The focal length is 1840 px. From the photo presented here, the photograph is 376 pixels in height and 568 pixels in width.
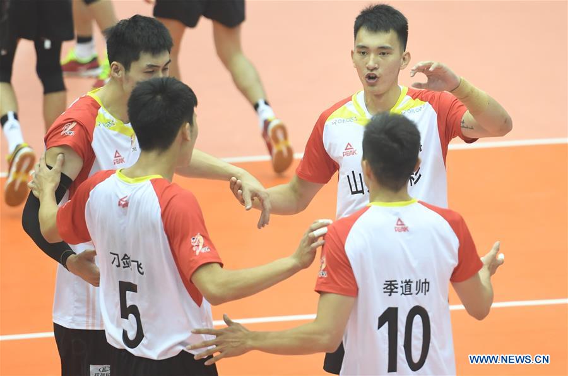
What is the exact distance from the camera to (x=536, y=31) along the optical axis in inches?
956

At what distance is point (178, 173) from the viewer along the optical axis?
34.3 ft

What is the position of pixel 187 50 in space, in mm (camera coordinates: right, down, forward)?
(-1289, -1834, 24672)

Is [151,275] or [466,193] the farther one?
[466,193]

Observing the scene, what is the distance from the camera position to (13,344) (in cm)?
1337

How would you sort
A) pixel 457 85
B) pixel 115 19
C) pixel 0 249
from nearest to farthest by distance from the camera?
pixel 457 85 → pixel 0 249 → pixel 115 19

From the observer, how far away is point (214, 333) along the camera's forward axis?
766cm

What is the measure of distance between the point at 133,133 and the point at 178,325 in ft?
5.52

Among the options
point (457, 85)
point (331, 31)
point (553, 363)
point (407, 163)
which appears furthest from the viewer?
point (331, 31)

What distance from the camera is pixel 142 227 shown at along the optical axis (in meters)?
7.61

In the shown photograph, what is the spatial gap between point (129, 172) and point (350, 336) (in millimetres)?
1204

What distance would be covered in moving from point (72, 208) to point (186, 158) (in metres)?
0.60

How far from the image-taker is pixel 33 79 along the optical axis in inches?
939

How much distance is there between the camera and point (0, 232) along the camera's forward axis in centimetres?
1684

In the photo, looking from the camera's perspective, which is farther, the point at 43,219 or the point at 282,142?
the point at 282,142

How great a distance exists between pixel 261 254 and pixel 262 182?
2.48 metres

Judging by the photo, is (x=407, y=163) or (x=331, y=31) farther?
(x=331, y=31)

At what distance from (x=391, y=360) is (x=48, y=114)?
36.3 ft

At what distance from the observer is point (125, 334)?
7937mm

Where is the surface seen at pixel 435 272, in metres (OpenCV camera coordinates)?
(0.60, 0.33, 7.30)

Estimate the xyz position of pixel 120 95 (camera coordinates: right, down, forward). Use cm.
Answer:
(-83, -47, 936)

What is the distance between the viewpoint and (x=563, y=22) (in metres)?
24.8

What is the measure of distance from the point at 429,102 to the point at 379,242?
2449mm
